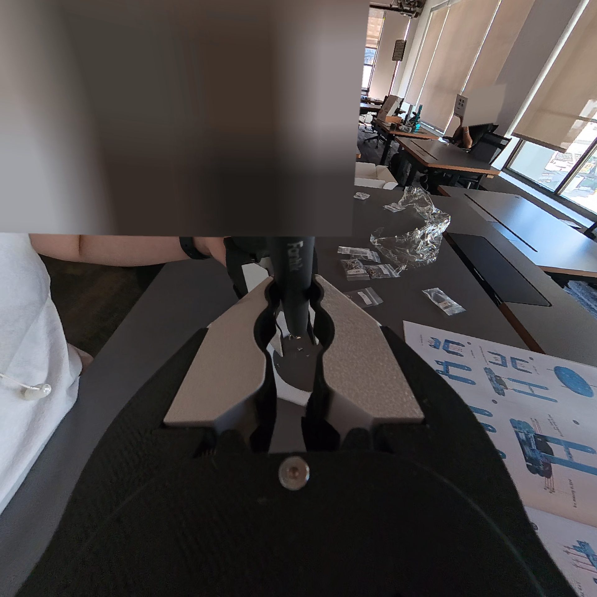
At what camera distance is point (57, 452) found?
222mm

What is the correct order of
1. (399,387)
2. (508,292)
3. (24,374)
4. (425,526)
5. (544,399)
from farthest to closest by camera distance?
(508,292), (544,399), (24,374), (399,387), (425,526)

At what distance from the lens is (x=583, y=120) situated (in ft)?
10.22

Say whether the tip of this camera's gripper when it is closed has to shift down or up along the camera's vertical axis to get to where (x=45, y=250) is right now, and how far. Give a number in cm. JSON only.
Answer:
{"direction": "up", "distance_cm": 4.7}

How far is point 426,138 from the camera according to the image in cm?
363.2

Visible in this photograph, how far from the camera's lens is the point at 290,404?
27.4cm

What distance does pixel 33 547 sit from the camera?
0.589 feet

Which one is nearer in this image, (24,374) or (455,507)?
(455,507)

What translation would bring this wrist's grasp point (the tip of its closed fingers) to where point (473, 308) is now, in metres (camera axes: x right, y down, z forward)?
(0.299, 0.030, 0.273)

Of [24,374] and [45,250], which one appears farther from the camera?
[45,250]

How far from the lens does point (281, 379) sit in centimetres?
28.3

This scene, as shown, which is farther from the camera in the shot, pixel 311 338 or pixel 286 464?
pixel 311 338

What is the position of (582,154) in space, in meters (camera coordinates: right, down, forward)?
(3.607, -1.830, 3.181)

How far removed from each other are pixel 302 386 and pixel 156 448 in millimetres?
245

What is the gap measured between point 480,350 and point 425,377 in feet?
1.19

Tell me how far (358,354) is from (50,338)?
31.9cm

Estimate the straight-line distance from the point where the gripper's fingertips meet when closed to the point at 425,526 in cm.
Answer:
12.4

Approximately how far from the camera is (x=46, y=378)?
0.23 meters

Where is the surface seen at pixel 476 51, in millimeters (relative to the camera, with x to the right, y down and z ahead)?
(3479, -4837, 4904)

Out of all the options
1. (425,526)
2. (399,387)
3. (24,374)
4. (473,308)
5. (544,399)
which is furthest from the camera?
(473,308)

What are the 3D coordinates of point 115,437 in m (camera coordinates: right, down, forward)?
(-0.044, 0.033, 0.060)

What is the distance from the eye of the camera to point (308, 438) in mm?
250

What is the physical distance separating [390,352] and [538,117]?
18.431ft

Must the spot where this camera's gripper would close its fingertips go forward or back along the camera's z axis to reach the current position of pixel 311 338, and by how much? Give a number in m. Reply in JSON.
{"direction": "forward", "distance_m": 0.180}

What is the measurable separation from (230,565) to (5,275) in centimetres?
29.9

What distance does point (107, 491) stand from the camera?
0.05 meters

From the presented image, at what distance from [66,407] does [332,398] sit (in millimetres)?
300
